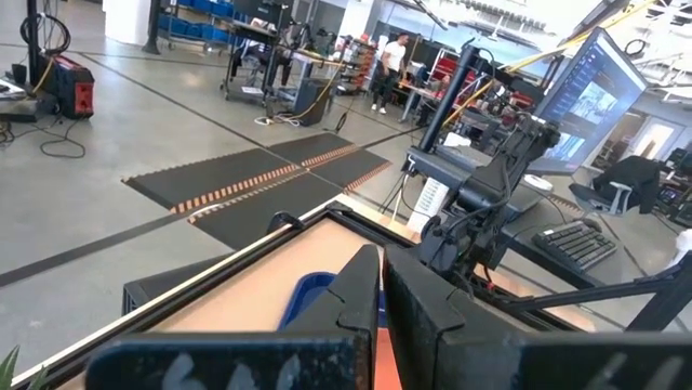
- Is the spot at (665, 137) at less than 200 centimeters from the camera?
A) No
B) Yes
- A)
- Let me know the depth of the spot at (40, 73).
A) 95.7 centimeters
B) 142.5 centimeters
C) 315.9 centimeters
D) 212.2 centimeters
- C)
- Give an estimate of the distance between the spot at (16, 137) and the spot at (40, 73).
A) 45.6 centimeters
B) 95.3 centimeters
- B)
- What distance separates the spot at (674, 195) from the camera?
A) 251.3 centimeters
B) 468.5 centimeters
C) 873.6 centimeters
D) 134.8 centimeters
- B)
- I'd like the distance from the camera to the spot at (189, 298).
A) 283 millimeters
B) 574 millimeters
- B)
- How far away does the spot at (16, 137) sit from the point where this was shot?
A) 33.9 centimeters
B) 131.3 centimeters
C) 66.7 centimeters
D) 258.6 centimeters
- D)
